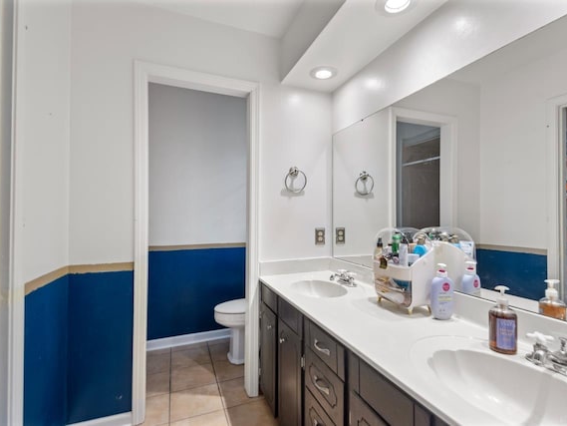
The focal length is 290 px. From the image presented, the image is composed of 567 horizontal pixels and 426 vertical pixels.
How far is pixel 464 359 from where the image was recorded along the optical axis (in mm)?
874

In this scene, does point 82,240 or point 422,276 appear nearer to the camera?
point 422,276

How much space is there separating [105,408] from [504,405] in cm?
191

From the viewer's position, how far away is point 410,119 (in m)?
1.50

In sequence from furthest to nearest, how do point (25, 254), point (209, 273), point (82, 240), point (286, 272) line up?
1. point (209, 273)
2. point (286, 272)
3. point (82, 240)
4. point (25, 254)

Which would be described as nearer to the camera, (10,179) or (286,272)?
(10,179)

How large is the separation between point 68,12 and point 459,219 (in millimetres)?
2204

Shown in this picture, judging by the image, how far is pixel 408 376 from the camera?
2.41 feet

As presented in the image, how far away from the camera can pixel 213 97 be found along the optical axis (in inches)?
109

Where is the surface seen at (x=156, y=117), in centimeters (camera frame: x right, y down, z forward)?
(-112, -85, 259)

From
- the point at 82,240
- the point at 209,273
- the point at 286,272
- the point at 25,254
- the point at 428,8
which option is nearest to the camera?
the point at 25,254

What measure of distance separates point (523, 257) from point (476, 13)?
0.95 meters

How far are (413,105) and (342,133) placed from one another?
0.63 metres

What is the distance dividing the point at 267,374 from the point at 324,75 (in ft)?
6.34

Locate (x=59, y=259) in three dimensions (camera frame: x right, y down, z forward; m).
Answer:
(-1.11, 0.23, 1.45)

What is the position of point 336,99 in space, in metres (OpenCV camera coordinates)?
(0.39, -0.84, 2.12)

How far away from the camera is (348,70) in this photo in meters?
1.83

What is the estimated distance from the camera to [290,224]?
2.05m

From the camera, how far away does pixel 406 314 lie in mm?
1197

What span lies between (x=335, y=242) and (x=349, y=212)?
27cm

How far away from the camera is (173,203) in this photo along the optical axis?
266 centimetres

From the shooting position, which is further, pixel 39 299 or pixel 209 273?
pixel 209 273

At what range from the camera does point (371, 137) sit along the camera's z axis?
5.89 feet
